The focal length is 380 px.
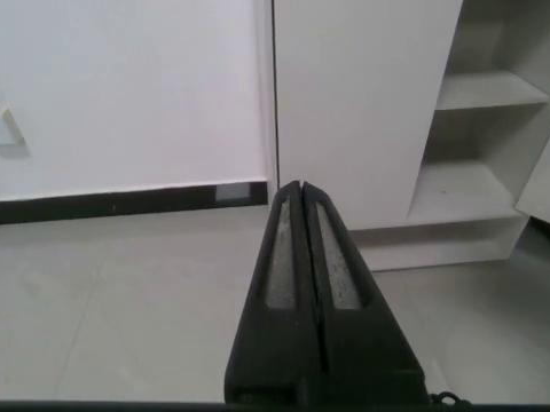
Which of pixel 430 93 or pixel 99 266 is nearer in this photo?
pixel 430 93

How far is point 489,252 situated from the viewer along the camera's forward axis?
0.71 metres

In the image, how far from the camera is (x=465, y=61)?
65.7 centimetres

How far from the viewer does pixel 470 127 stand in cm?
73.1

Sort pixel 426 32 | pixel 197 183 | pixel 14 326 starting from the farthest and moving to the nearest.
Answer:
pixel 197 183 > pixel 14 326 > pixel 426 32

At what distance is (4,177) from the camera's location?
72.1 cm

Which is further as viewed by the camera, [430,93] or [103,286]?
[103,286]

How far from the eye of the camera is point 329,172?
20.72 inches

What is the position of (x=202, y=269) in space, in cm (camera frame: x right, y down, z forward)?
(-13.5, 11.8, 68.9)

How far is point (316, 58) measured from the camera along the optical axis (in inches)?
16.76

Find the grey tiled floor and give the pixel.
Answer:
(77, 321)

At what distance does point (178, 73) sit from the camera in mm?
643

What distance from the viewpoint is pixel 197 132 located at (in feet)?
2.32

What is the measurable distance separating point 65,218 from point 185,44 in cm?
44.2

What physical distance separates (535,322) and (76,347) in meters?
0.75

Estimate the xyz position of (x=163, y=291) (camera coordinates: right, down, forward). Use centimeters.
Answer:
(-19.8, 15.1, 65.6)

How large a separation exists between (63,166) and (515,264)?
882mm

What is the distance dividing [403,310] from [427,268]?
11.3 cm
